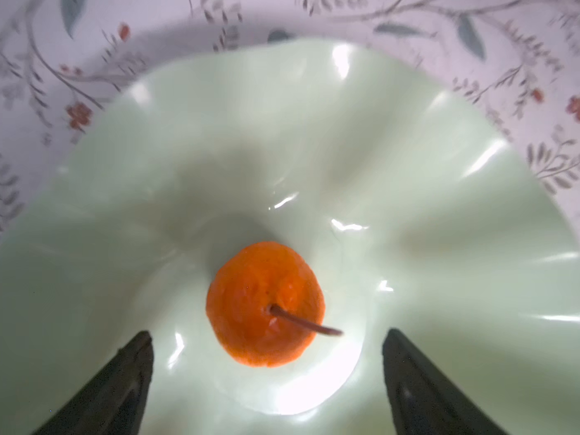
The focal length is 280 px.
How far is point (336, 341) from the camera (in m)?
0.154
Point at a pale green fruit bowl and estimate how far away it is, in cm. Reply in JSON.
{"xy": [304, 144], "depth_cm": 13.1}
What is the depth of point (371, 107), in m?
0.115
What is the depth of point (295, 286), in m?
0.114
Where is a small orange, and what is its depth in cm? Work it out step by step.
Location: (265, 277)
Edge pixels: (221, 344), (310, 269)
Size in the image = sqrt((310 - 221)**2 + (344 - 269)**2) = 116 px
True size ~ 4.6 cm
Distance from the camera = focal length * true size / size in the image = 280 * 4.6 / 116 = 11.1 cm
